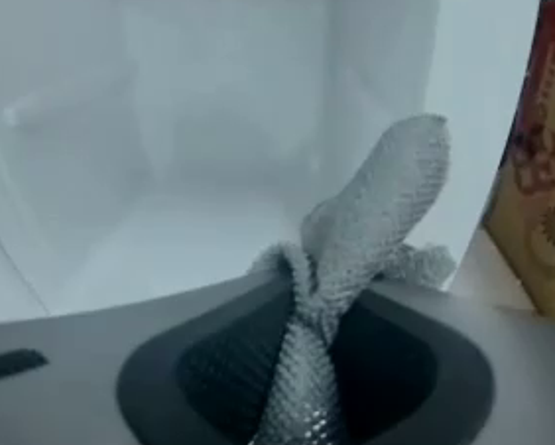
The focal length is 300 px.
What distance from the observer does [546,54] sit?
180 mm

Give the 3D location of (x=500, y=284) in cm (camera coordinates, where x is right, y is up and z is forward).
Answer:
(23.3, -8.1, 28.0)

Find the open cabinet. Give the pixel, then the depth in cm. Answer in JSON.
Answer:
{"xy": [174, 79], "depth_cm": 23.2}

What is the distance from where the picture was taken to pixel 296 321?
102mm

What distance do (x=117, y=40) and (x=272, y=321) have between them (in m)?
0.248

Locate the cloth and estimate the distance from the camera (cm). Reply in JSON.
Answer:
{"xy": [361, 235], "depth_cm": 9.4}

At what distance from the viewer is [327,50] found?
20.8cm

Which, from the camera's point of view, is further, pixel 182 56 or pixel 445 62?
pixel 182 56

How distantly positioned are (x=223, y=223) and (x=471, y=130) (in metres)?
0.238

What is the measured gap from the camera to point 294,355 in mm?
99

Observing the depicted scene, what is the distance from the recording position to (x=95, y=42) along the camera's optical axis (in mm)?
198

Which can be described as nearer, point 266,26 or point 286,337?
point 286,337

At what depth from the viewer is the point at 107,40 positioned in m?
0.202

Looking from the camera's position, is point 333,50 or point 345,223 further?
point 333,50

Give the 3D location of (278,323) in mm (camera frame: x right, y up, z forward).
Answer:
(0, -32, 98)

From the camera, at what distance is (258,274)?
0.104 metres

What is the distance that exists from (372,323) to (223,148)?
22.6 centimetres

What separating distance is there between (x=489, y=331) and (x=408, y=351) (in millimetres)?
20

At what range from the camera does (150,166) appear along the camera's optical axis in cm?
28.9
